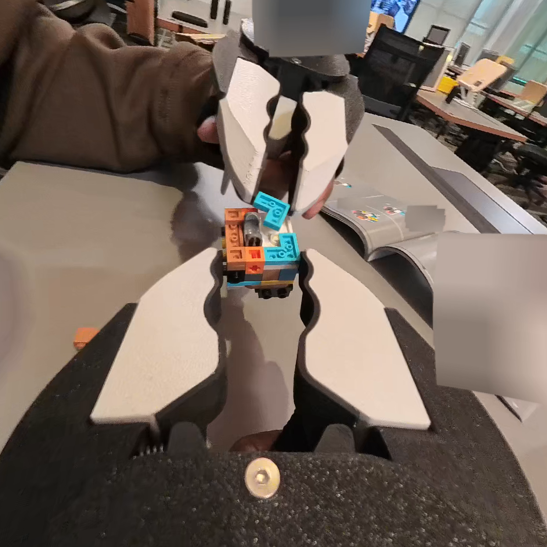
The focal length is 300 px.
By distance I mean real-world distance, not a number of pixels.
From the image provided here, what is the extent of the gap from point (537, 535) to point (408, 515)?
0.072 feet

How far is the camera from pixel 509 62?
413.0 centimetres

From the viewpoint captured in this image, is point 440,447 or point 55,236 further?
point 55,236

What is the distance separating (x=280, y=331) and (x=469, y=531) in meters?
0.173

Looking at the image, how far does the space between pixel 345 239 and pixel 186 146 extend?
7.46 inches

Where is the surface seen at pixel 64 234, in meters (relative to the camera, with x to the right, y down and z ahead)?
(-0.161, -0.030, 0.221)

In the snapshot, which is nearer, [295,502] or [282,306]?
[295,502]

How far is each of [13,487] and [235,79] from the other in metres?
0.177

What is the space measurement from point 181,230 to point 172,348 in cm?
20.2

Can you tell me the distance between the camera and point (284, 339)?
214 mm

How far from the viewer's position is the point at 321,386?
0.070 metres

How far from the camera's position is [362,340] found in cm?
8.3

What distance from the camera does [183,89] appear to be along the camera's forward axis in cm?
26.0

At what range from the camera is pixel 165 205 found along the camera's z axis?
280 mm

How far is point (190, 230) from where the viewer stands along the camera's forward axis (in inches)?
10.41

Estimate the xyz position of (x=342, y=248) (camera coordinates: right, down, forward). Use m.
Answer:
(0.072, -0.027, 0.315)

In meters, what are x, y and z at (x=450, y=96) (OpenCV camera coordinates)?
(1.363, -1.374, 2.334)

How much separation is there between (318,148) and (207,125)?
91mm

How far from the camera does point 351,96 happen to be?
185 millimetres

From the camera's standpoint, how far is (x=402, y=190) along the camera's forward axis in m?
0.471
